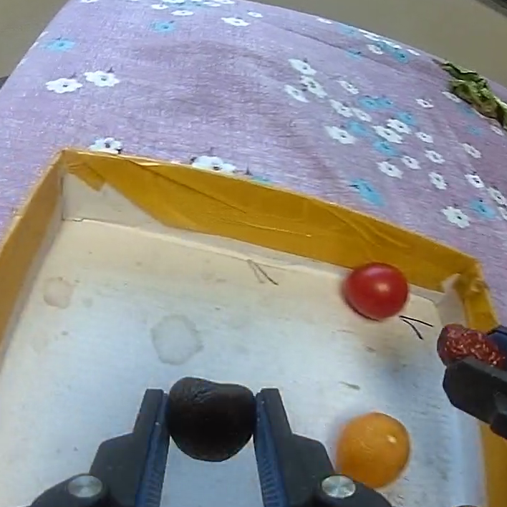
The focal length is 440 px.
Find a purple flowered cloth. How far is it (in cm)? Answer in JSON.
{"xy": [329, 110], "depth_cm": 33.7}
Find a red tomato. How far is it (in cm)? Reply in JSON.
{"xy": [377, 291], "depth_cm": 20.6}
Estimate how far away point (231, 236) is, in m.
0.221
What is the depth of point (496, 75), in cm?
111.0
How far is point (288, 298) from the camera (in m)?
0.218
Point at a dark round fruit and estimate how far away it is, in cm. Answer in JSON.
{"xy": [209, 417], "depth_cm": 11.4}
